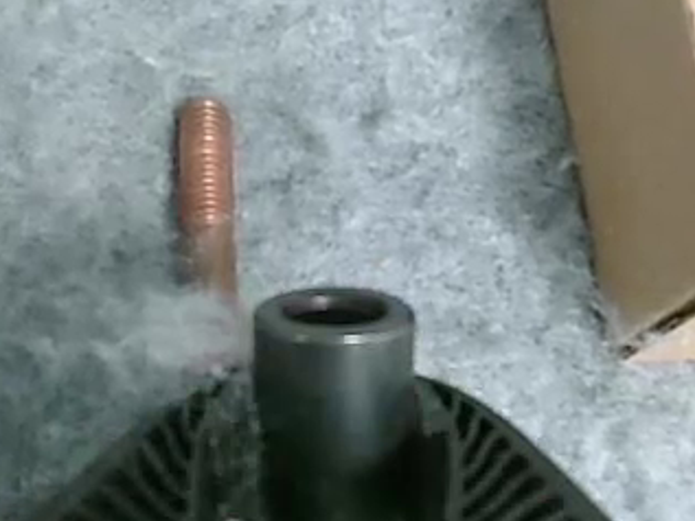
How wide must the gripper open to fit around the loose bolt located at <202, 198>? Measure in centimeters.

1.1 centimeters.

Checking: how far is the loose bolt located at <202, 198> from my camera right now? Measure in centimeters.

17.2 centimeters.

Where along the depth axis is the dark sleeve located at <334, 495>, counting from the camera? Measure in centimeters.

11.4 centimeters.

